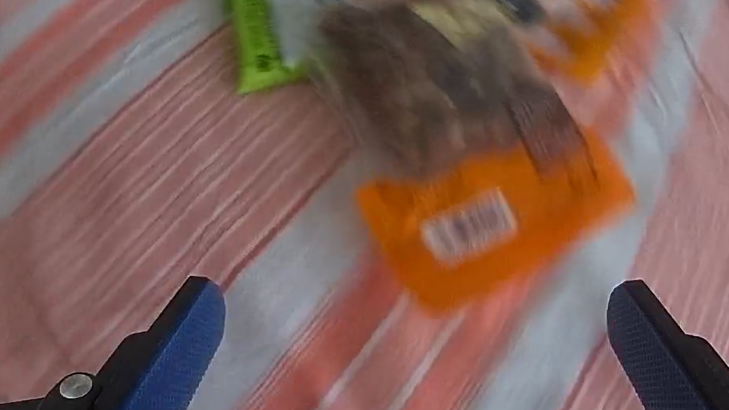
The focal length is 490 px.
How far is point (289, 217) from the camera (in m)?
0.165
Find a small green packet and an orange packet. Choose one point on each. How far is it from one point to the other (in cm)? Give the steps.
Small green packet: pixel (273, 13), depth ≈ 19.4 cm
Orange packet: pixel (499, 216), depth ≈ 16.5 cm
Gap in the image plane ≈ 11.8 cm
Depth gap = 19.4 - 16.5 = 2.9 cm
Total distance = √(gap in the image plane² + depth gap²) = √(11.8² + 2.9²) = 12.2 cm
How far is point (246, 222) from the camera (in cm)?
16.2
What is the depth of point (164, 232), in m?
0.154
